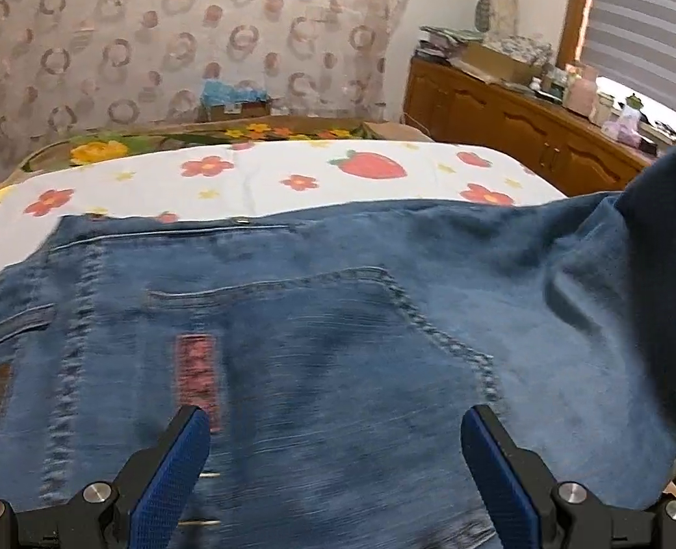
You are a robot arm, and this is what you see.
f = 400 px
What's the z-distance of pixel [273, 344] from the camera, in cm? Round it. Answer in JSON.

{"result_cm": 18}

Where in the image can you see the wooden sideboard? Answer in JSON.

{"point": [527, 136]}

